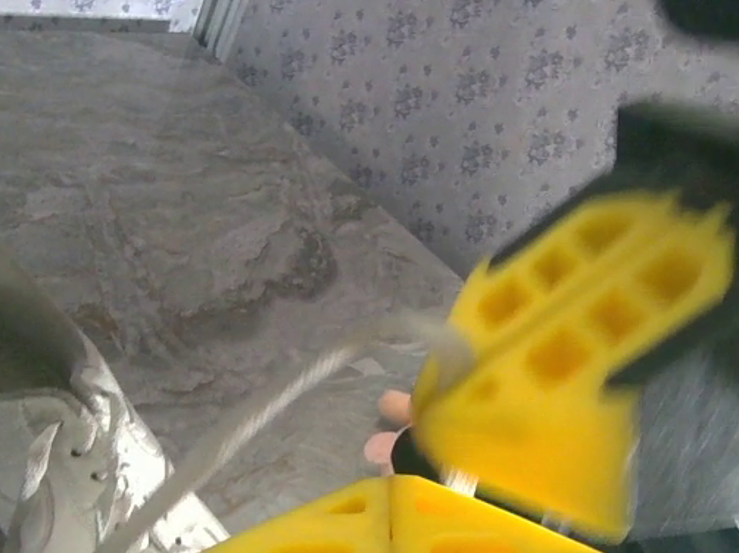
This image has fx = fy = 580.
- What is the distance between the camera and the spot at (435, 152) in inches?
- 29.5 in
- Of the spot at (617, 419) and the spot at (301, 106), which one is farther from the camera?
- the spot at (301, 106)
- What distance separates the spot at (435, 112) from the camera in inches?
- 28.8 in
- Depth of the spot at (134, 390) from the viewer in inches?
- 15.1 in
